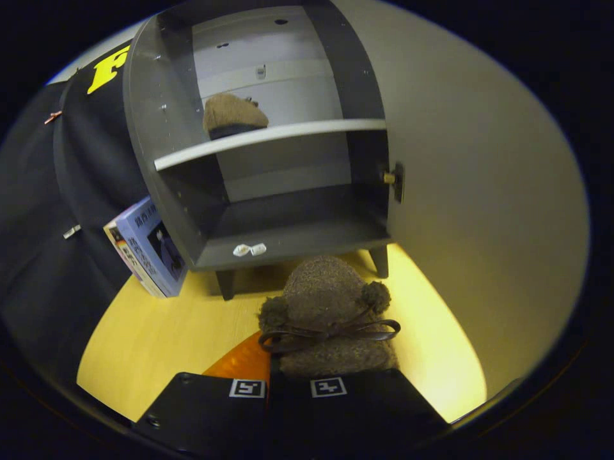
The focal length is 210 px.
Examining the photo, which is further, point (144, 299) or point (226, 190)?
point (226, 190)

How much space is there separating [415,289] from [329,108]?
1.690ft

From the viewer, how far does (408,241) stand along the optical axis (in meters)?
0.287

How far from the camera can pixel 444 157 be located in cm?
16.2

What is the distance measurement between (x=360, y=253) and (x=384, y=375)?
449mm

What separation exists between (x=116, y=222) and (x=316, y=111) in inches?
20.94

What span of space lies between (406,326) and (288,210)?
0.382 meters

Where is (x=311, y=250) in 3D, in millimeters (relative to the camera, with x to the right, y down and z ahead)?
(8, 38, 349)

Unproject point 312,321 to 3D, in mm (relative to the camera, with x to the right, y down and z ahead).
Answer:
(4, 60, 110)

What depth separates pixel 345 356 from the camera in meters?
0.082

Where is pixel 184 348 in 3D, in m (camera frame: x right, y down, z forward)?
(-0.230, 0.260, 0.289)

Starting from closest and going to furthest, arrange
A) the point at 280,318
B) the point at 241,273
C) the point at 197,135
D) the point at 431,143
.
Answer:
the point at 280,318
the point at 431,143
the point at 197,135
the point at 241,273

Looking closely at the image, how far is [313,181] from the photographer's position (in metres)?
0.587

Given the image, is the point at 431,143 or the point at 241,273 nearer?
the point at 431,143

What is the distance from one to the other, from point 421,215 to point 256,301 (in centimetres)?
35.3

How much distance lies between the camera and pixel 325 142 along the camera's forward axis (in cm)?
51.8

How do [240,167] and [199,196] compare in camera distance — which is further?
[240,167]

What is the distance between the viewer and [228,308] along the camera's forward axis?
1.271 feet

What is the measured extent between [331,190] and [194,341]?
20.91 inches

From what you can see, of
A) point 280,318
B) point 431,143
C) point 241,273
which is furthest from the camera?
point 241,273

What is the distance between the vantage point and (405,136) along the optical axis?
216mm

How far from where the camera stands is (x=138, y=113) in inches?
6.94

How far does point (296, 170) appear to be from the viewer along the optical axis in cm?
56.6
